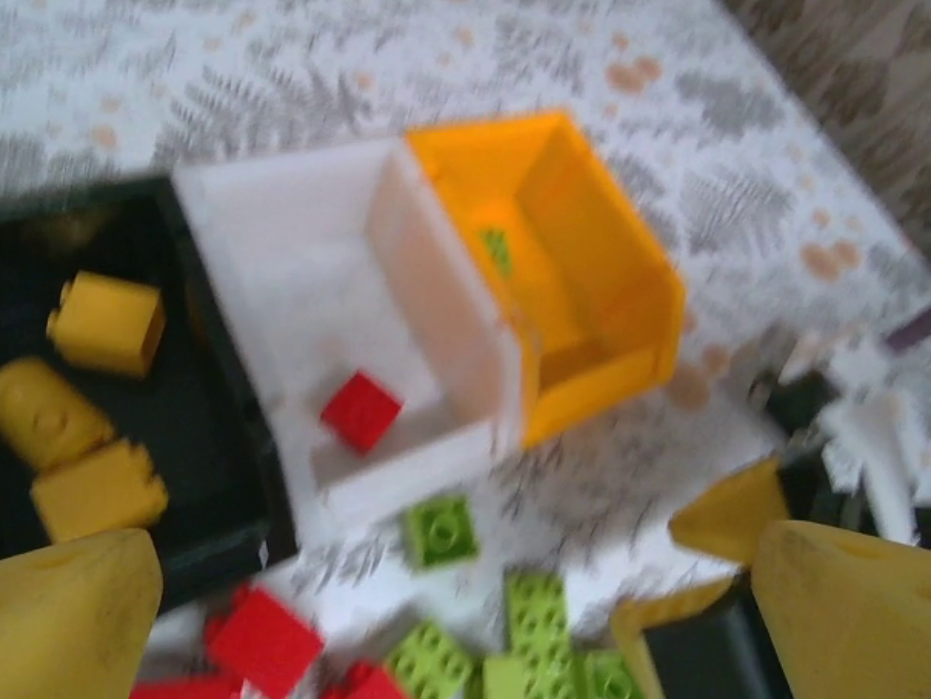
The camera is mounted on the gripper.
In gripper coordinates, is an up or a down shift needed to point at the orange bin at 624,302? down
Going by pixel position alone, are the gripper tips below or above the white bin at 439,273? below
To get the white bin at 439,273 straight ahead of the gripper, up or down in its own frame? down
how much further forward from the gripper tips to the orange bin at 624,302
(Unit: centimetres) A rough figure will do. 27
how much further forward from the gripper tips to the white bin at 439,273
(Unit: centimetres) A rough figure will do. 22
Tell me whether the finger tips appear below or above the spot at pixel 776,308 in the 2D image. below
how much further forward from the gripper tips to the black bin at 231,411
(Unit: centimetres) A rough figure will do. 14
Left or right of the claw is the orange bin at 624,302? right
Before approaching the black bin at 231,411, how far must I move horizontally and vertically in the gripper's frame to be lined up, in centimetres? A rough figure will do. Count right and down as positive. (-9, 7)
